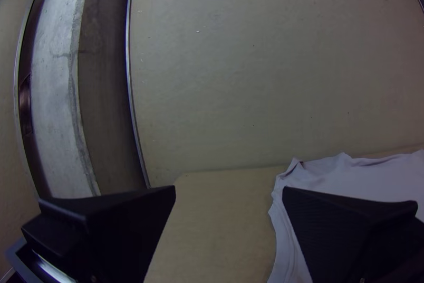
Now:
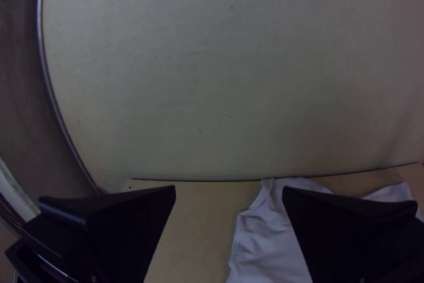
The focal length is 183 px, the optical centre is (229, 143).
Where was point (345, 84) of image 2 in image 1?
[335, 71]
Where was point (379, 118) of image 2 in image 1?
[375, 94]
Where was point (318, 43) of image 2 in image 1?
[307, 48]
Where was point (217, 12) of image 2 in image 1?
[245, 39]
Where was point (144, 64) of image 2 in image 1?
[204, 70]
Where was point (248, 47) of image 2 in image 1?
[266, 57]
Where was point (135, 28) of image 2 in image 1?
[199, 49]
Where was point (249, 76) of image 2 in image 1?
[269, 74]
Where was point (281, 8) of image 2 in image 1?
[280, 32]
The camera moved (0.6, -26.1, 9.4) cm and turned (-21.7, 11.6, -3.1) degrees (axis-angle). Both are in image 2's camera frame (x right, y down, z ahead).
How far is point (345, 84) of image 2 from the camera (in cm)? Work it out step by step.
Same point in image 1: (335, 71)
Lens distortion: too large to triangulate
Estimated depth ≈ 33.6 cm
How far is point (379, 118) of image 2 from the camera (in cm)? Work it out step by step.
Same point in image 1: (375, 94)
Lens distortion: too large to triangulate
Estimated depth ≈ 38.5 cm
